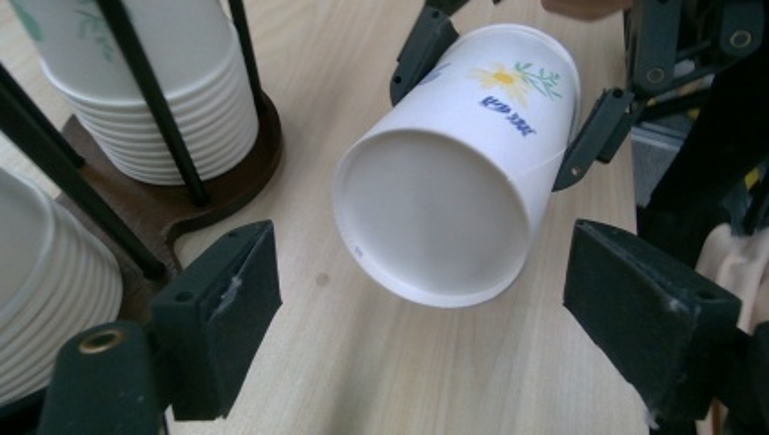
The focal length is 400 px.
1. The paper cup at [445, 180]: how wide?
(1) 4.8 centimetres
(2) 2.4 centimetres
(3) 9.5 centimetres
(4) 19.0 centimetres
1
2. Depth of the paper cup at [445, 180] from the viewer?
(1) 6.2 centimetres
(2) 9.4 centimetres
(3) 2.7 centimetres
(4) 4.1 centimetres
2
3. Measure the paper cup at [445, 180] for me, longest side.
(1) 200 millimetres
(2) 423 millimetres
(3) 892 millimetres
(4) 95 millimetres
4
